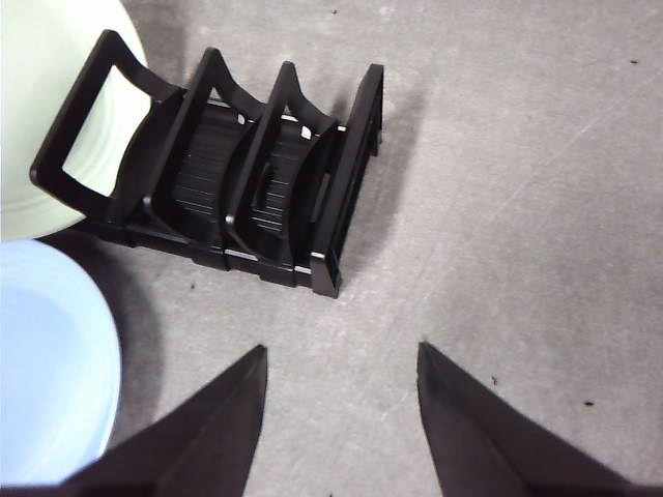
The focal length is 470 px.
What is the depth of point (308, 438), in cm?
27.1
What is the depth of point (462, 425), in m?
0.085
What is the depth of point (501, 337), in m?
0.283
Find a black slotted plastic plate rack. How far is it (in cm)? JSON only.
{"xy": [224, 183], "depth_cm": 29.7}
